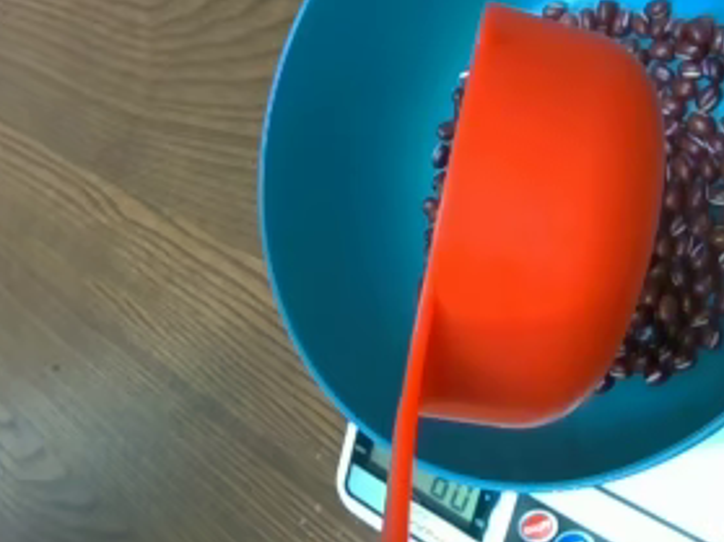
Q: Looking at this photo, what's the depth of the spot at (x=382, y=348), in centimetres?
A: 25.3 cm
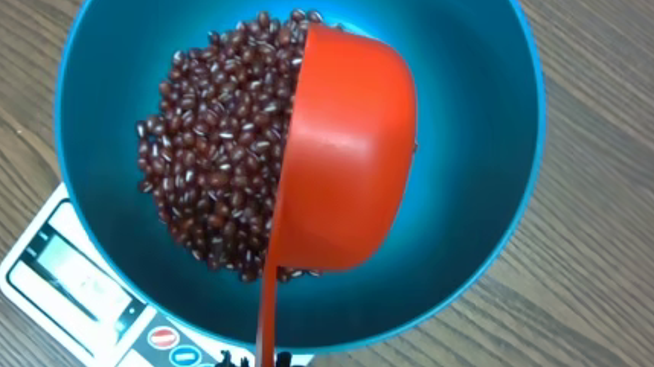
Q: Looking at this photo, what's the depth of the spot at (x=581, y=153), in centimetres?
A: 28.5 cm
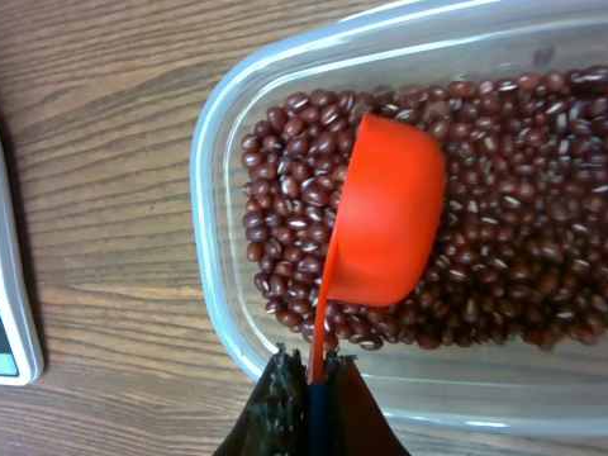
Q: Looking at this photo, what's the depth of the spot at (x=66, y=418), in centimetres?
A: 28.0 cm
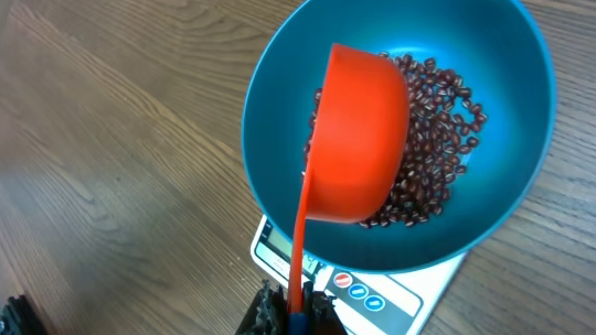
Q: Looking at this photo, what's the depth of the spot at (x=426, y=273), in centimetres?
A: 23.7 cm
